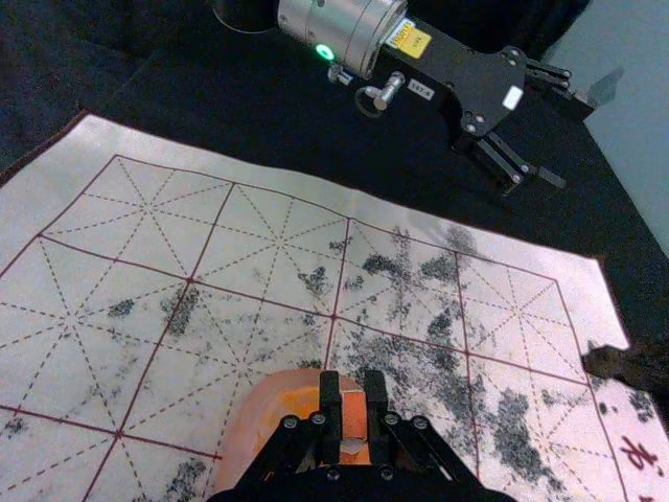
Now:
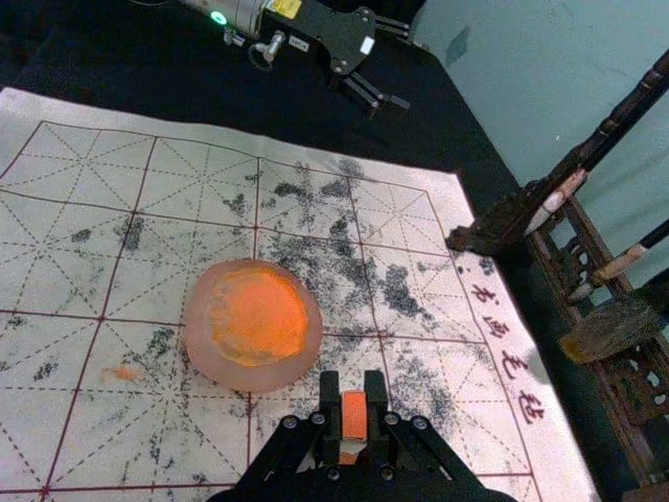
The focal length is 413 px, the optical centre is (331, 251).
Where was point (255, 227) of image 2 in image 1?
[333, 316]
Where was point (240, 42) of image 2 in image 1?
[347, 80]
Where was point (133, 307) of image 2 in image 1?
[161, 421]
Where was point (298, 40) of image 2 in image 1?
[421, 85]
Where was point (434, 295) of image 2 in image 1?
[565, 448]
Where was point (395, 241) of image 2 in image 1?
[513, 353]
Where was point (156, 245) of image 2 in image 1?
[207, 330]
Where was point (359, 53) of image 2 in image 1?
[500, 108]
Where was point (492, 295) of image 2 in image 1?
[653, 458]
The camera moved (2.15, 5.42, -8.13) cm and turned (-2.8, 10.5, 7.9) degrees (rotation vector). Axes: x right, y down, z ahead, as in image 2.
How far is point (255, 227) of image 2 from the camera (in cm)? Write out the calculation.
Match in image 1: (333, 316)
Lens distortion: small
With the camera's turn undone = (333, 316) rotated by (2.8, -10.5, -7.9) degrees = (265, 301)
Parallax in y = 301 - 227 = 74 px
Pixels from centre = 301 - 251 = 50 px
Depth = (focal length * move down - pixels from centre * move ahead) / parallax = (413 * 5.42 - 50 * (-8.13)) / 74 = (2238.46 - (-406.5)) / 74 = 2644.96 / 74 = 35.7 cm
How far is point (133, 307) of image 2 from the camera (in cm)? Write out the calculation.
Match in image 1: (161, 421)
Lens distortion: small
With the camera's turn undone = (161, 421) rotated by (2.8, -10.5, -7.9) degrees = (96, 441)
Parallax in y = 441 - 307 = 134 px
Pixels from centre = 441 - 251 = 190 px
Depth = (focal length * move down - pixels from centre * move ahead) / parallax = (413 * 5.42 - 190 * (-8.13)) / 134 = (2238.46 - (-1544.7)) / 134 = 3783.16 / 134 = 28.2 cm
